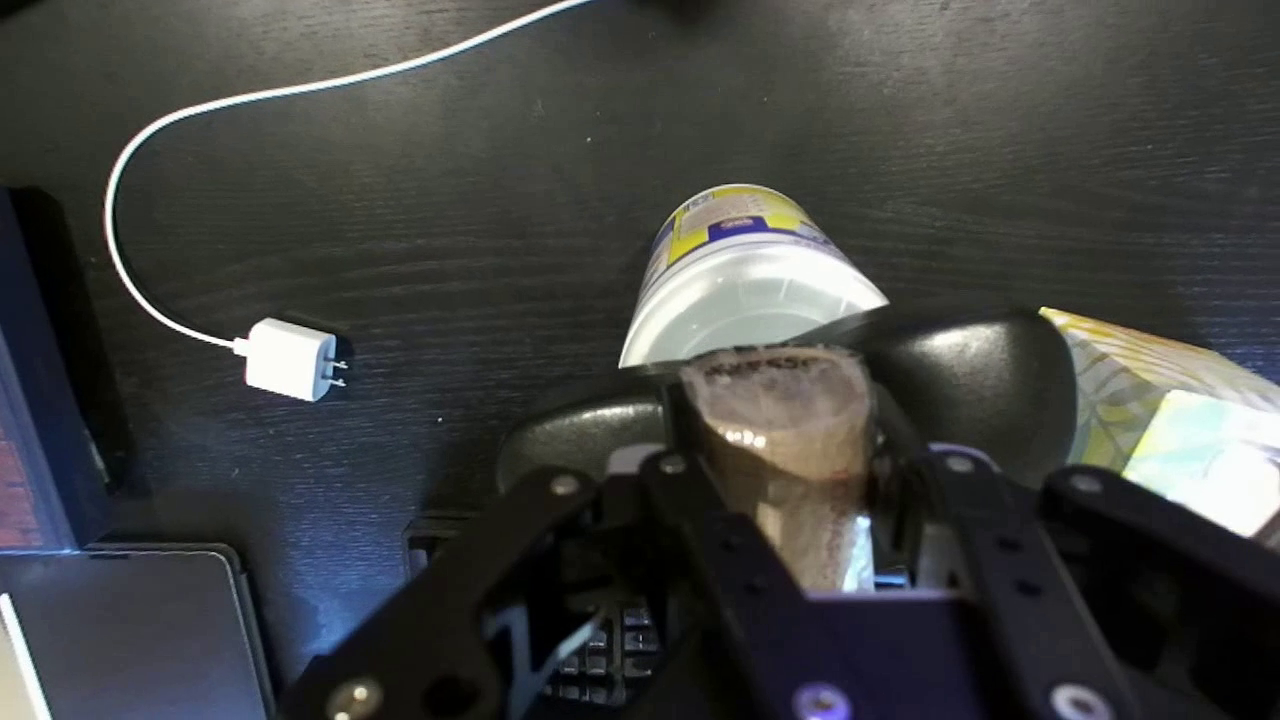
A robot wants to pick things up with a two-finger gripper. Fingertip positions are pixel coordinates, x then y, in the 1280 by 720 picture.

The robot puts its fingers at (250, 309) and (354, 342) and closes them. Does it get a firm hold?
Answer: Yes

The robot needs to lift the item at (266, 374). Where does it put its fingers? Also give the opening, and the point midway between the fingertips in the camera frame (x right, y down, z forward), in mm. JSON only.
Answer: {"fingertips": [[308, 408], [322, 303]], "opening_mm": 76, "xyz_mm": [-214, -3, 477]}

